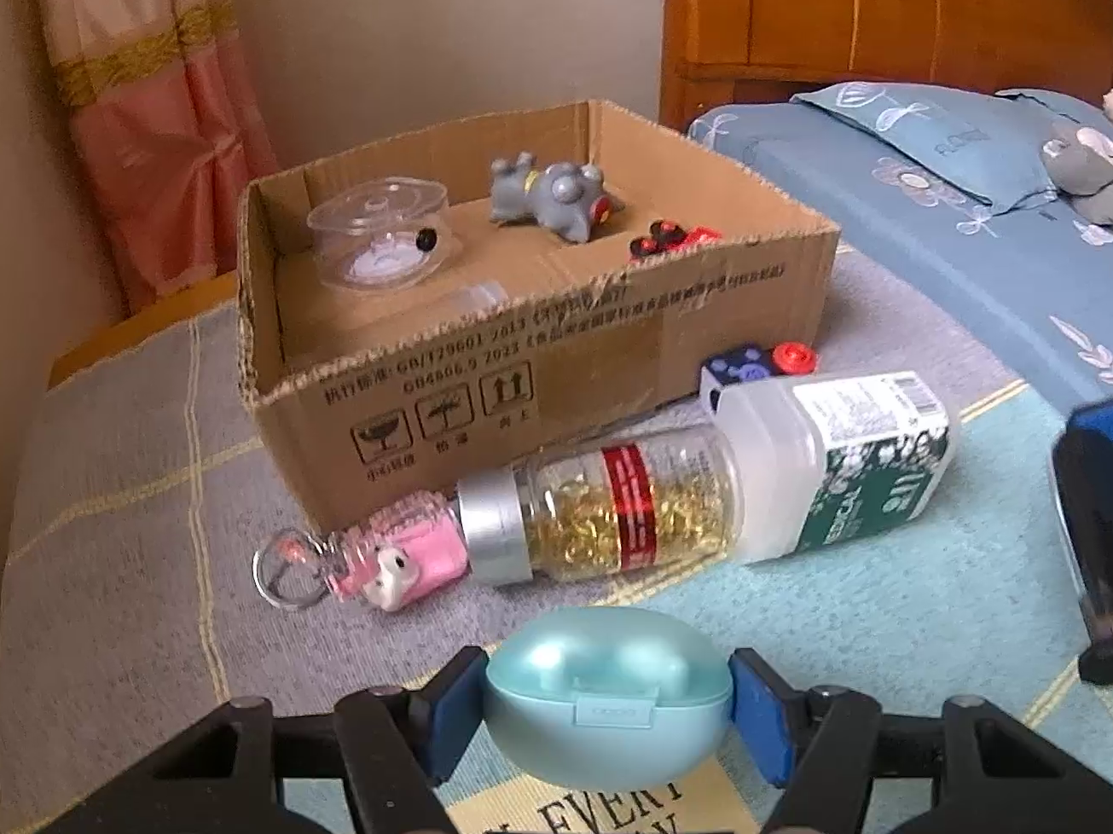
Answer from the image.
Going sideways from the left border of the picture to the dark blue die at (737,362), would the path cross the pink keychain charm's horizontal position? yes
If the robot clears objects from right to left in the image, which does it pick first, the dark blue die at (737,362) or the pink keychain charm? the dark blue die
